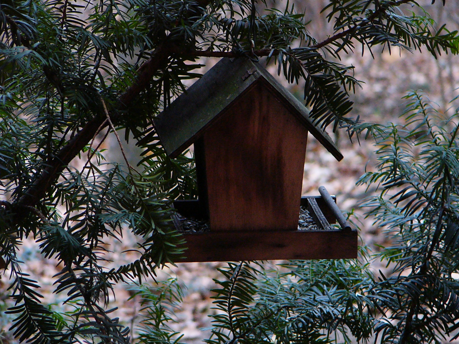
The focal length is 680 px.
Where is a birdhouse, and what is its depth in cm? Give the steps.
Location: (251, 169)
Edge pixels: (207, 73), (292, 258)
Size in the image = √((292 - 207)² + (258 - 73)²) = 204 px
Physical size ≈ 25.1 cm
Depth = focal length × physical size / size in the image = 680 × 25.1 / 204 = 83.7 cm
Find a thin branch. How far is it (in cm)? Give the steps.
Location: (92, 128)
Edge pixels: (21, 204), (168, 47)
Size in the image = √((168 - 21)² + (204 - 47)²) = 215 px
Physical size ≈ 25.7 cm
Depth = focal length × physical size / size in the image = 680 × 25.7 / 215 = 81.3 cm
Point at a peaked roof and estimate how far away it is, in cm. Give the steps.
Location: (219, 98)
Edge pixels: (159, 113), (296, 98)
Size in the image = √((296 - 159)² + (113 - 98)²) = 138 px
Physical size ≈ 16.5 cm
Depth = focal length × physical size / size in the image = 680 × 16.5 / 138 = 81.3 cm
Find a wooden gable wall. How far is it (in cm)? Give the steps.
Location: (254, 164)
Edge pixels: (249, 229), (261, 83)
Size in the image = √((261 - 249)² + (229 - 83)²) = 146 px
Physical size ≈ 17.9 cm
Depth = focal length × physical size / size in the image = 680 × 17.9 / 146 = 83.4 cm
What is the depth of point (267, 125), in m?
0.814
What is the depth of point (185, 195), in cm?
99.5
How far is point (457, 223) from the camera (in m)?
0.843
